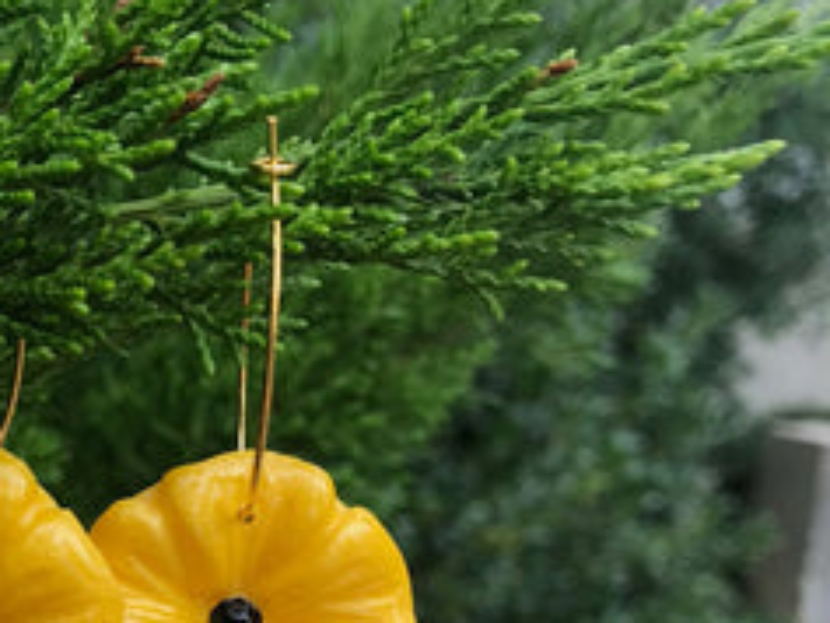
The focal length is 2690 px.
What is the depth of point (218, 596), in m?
0.212
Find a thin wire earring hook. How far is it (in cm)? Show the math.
Pixel: (274, 313)
Endpoints: (250, 519), (278, 120)
Size in the image = √((278 − 250)² + (519 − 120)²) = 400 px
Actual size ≈ 3.1 cm
Depth = focal length × actual size / size in the image = 2690 × 3.1 / 400 = 20.8 cm
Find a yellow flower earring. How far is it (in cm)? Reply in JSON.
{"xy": [246, 603], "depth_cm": 21.1}
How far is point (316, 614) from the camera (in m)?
0.212
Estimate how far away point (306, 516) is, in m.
0.210
